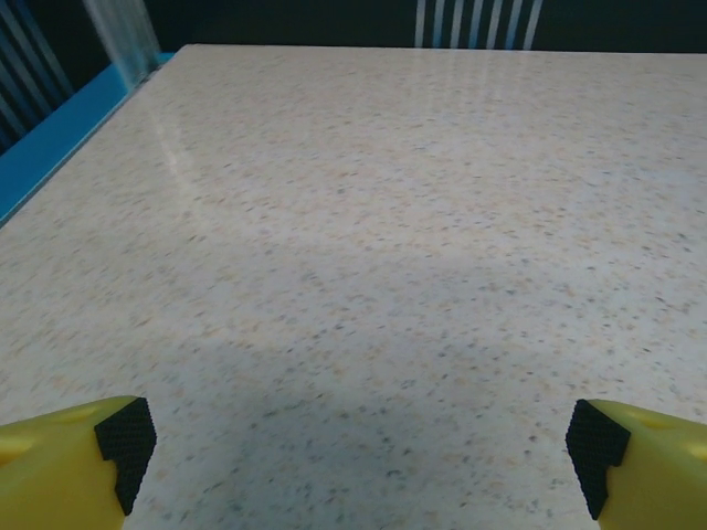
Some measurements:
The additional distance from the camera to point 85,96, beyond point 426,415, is 0.25 meters.
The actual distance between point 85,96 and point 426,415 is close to 0.46 meters.
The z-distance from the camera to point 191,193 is 0.30 meters.
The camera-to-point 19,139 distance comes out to 0.38 meters.
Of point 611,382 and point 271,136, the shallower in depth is point 611,382.
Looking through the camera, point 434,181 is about 0.30 meters away.
